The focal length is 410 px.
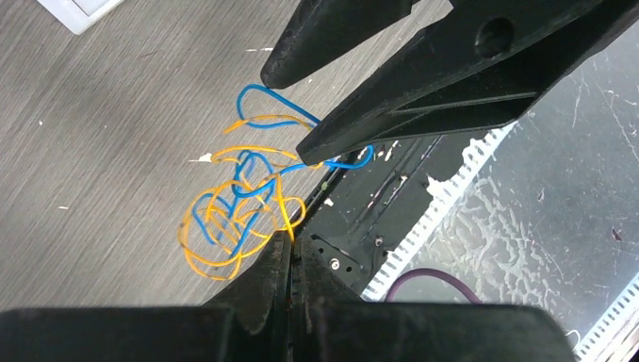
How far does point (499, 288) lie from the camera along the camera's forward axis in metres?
0.506

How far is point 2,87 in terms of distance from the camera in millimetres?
283

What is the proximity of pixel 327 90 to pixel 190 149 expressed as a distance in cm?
13.1

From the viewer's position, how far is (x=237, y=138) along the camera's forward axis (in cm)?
35.3

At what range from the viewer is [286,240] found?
0.132m

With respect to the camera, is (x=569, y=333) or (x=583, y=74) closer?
(x=583, y=74)

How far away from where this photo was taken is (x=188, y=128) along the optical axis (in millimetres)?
337

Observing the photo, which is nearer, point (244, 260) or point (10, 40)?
point (10, 40)

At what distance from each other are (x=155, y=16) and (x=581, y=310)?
24.72 inches

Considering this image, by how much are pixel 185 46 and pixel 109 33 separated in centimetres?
5.5

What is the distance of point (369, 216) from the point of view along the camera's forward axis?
41.8 cm

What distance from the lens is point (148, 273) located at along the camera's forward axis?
357 millimetres

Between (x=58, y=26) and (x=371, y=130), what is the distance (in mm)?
270

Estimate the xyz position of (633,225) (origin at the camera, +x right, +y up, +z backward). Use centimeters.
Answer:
(41.5, -6.0, -55.8)

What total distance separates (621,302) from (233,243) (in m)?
0.566

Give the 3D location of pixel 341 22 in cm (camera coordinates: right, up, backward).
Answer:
(0.7, 5.4, -14.1)

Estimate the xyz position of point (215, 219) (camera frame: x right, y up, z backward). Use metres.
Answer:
(-0.095, -0.035, -0.365)

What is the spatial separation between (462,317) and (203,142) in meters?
0.332

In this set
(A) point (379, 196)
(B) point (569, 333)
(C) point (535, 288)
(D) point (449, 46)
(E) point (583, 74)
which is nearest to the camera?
(D) point (449, 46)

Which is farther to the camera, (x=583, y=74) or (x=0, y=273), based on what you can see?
(x=583, y=74)

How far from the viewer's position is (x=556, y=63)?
0.388 feet

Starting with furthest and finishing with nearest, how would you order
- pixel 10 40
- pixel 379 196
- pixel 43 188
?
pixel 379 196 > pixel 43 188 > pixel 10 40

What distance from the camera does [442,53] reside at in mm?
105
